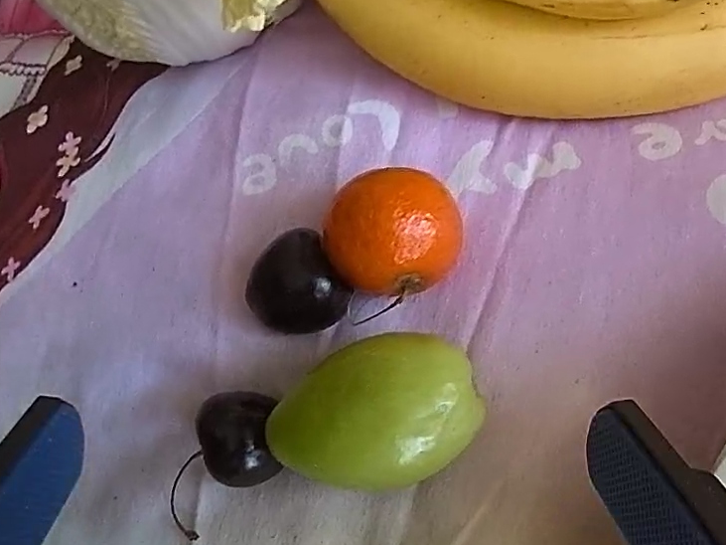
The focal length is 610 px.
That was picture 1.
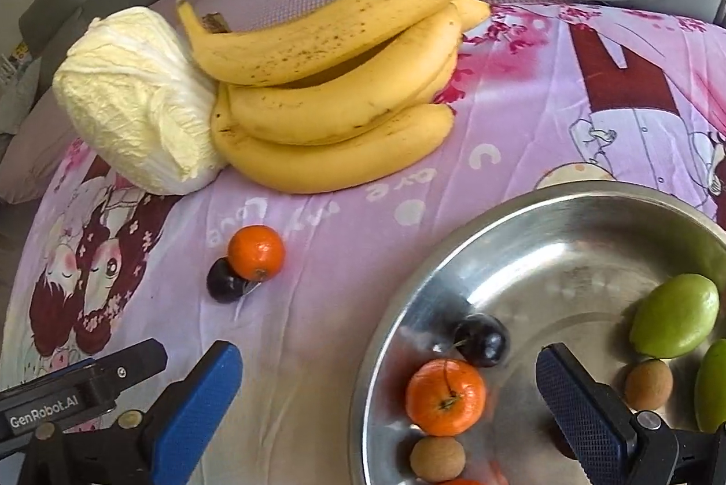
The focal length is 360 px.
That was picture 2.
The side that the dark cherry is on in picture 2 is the right.
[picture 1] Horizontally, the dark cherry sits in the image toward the left.
